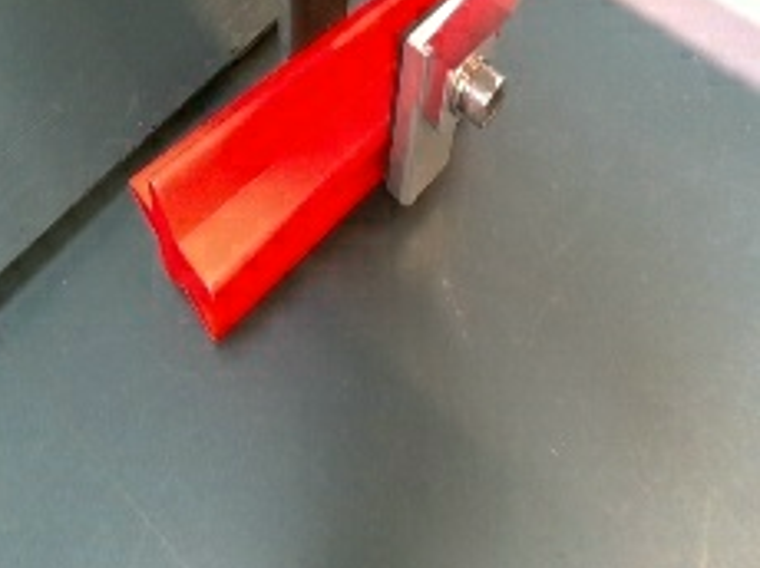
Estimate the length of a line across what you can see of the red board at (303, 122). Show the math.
Physical size: about 3.8 cm
Edge pixels: (262, 81), (369, 189)
Size in the image = sqrt((369 - 262)^2 + (189 - 81)^2) = 152 px
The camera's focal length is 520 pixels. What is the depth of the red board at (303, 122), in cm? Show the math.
Distance = focal length * physical size / size in the image = 520 * 3.8 / 152 = 13.0 cm
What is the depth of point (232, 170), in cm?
12.0
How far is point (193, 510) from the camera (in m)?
0.107
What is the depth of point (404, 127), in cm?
13.0
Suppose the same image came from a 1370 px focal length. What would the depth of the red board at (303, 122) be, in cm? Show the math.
Distance = focal length * physical size / size in the image = 1370 * 3.8 / 152 = 34.2 cm
